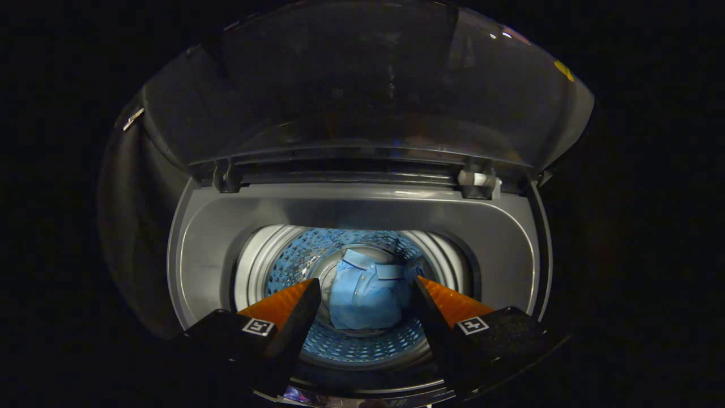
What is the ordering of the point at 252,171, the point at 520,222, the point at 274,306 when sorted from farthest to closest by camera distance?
the point at 252,171
the point at 520,222
the point at 274,306

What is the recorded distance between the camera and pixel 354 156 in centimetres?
13.4

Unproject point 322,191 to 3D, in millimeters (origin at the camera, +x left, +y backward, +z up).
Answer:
(37, -151, 20)

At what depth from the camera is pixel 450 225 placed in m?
0.167

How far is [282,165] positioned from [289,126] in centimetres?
5.0

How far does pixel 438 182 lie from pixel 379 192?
50 mm

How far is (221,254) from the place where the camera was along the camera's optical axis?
0.172 meters

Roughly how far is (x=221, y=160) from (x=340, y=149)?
12.2 centimetres

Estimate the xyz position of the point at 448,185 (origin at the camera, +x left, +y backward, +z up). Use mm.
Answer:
(-68, -142, 25)

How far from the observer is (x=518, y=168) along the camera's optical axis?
116 mm

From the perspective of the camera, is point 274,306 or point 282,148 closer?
point 274,306

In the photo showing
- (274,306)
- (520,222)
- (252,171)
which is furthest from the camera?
(252,171)

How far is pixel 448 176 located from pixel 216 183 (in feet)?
0.733

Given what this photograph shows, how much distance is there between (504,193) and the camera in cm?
13.1

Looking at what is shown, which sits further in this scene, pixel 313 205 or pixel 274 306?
pixel 313 205

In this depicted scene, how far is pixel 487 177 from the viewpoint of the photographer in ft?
0.413

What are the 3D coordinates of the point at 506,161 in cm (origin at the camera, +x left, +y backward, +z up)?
(-11.2, -11.4, 4.6)

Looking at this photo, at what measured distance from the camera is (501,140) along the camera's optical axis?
0.098 m

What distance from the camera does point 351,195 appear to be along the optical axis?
147mm

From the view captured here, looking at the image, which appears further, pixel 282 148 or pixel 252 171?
pixel 252 171

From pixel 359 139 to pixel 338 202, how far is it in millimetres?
62

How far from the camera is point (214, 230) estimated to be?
16.2 cm

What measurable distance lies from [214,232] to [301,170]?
139 millimetres
